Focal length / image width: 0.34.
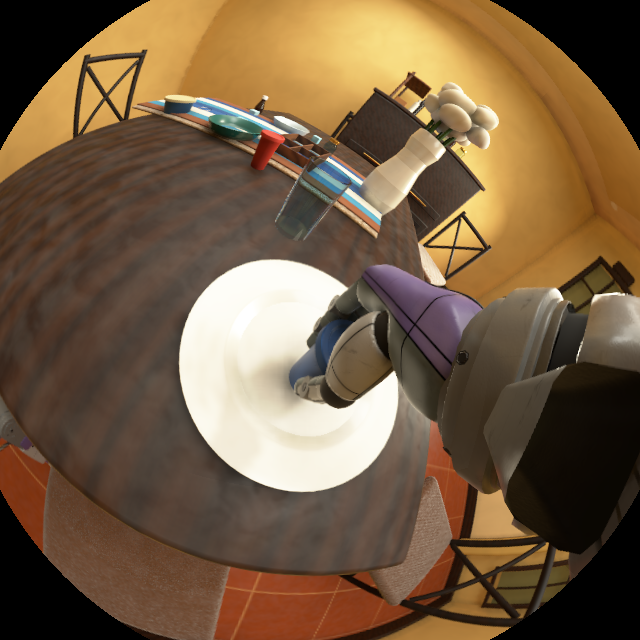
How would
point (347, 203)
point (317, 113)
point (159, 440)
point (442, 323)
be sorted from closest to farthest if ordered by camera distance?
point (442, 323)
point (159, 440)
point (347, 203)
point (317, 113)

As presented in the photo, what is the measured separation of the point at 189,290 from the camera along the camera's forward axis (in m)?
0.196

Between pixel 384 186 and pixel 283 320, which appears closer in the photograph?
pixel 283 320

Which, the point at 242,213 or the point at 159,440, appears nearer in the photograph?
the point at 159,440

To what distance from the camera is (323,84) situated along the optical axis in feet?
4.509

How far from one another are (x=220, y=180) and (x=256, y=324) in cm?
28.4

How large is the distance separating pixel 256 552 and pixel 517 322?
0.239 metres

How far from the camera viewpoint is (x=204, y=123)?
1.166 ft

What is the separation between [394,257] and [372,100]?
5.677ft

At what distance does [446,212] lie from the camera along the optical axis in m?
1.619

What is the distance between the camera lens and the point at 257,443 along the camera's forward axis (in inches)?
6.05

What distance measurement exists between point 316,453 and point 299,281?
0.193 metres

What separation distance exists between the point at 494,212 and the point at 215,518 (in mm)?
3198

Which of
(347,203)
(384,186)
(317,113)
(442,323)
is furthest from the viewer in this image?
(317,113)

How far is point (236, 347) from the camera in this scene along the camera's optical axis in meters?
0.193

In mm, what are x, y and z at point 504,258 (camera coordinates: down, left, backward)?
(-856, -2569, -2190)

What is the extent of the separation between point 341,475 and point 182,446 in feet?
0.480

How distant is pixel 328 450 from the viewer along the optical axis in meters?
0.183

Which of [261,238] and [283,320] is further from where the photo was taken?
[261,238]

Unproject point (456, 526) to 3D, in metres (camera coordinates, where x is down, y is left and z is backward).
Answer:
(1.927, -1.274, -1.080)

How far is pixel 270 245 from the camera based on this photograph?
289 millimetres

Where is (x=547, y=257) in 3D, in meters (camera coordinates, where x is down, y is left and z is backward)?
(-0.870, -3.166, -1.752)

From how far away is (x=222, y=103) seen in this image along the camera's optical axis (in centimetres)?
51.7
